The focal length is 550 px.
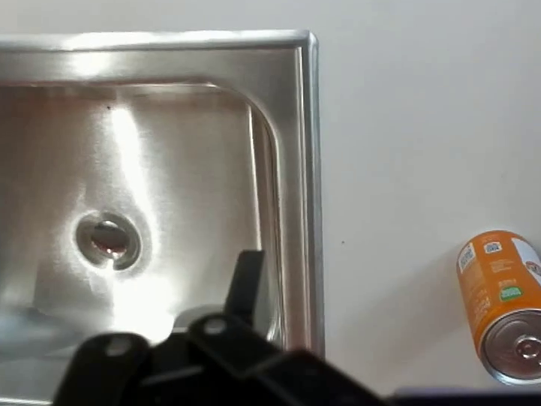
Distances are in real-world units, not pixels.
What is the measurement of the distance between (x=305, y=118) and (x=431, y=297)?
16.9cm

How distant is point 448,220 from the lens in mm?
388

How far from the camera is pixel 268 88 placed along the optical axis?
376mm

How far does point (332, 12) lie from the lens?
35.3cm

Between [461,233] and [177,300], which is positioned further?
[177,300]

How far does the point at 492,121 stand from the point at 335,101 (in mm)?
106

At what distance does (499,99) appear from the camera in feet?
1.150

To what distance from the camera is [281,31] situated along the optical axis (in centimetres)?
36.3

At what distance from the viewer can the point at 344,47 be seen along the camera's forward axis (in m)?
0.359

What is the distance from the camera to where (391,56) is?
1.166ft

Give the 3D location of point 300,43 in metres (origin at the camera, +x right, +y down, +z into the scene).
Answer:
(0.020, -0.105, 0.359)

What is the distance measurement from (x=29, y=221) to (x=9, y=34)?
23.9 cm

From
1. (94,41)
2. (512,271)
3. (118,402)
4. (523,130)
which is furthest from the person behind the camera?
(94,41)

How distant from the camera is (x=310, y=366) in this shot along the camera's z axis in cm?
9.3

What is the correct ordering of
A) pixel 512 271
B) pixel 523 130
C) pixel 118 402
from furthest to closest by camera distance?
1. pixel 523 130
2. pixel 512 271
3. pixel 118 402

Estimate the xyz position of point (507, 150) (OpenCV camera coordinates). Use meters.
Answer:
(0.161, -0.036, 0.362)

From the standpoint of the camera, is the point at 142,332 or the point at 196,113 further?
the point at 142,332

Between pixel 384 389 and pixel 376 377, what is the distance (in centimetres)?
1.4

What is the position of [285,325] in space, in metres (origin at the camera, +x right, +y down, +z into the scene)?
(0.013, 0.101, 0.452)

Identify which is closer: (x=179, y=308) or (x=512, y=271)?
(x=512, y=271)

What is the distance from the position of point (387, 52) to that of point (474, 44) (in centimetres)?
5.5

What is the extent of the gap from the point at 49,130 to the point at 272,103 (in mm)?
266

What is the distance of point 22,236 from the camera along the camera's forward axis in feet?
1.953
